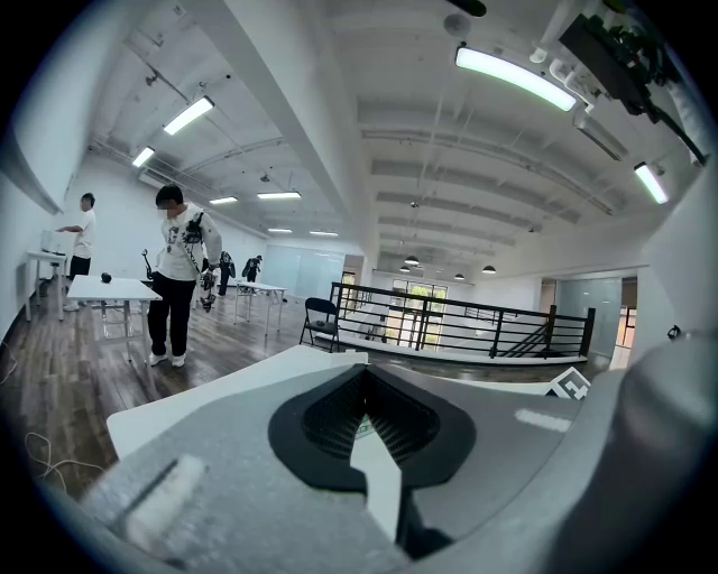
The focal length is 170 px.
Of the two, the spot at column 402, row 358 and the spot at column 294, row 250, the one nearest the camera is the spot at column 402, row 358.
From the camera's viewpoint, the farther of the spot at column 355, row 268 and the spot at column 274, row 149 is the spot at column 355, row 268.
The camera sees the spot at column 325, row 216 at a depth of 17 ft.
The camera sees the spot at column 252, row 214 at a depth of 17 ft.
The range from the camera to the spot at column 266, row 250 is 18 ft.
